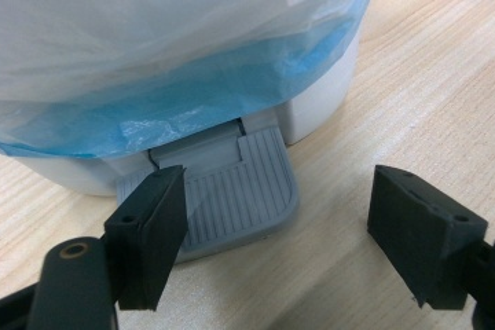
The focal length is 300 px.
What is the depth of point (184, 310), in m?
0.105
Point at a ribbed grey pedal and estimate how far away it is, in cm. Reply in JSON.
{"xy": [241, 195], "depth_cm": 11.1}
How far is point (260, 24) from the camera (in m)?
0.067
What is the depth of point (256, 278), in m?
0.106
